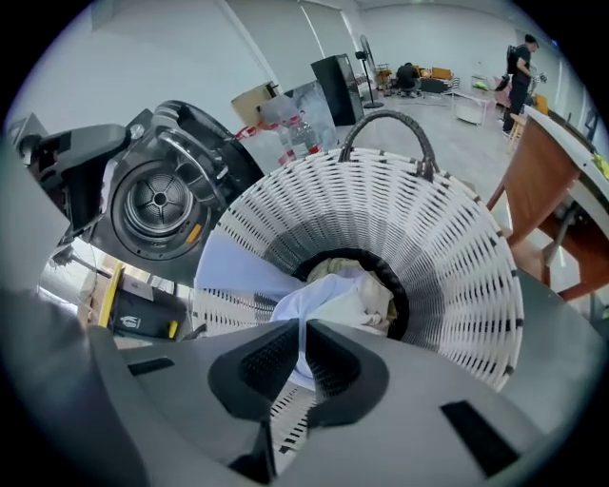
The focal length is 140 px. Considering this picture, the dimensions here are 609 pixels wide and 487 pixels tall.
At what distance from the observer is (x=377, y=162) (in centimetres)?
18.4

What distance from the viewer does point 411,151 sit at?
107.3cm

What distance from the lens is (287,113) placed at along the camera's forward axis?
1.020 m

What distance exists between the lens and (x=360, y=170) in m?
0.212

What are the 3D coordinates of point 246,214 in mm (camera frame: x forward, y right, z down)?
(302, -127, -71)

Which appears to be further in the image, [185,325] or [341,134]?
[341,134]

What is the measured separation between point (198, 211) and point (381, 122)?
2512 millimetres

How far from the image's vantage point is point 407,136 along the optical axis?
121.2 centimetres

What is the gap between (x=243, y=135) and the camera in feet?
2.660

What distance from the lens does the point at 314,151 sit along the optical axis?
104.7cm

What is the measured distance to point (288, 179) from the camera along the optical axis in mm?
260

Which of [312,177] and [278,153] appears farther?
[278,153]

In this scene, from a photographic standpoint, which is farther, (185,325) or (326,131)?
(326,131)

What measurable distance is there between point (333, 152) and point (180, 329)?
4.324ft

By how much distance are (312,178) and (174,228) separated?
3.755 feet

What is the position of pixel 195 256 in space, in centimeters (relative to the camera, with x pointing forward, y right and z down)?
(65.3, -57.3, 5.1)

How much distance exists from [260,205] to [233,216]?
0.062 m
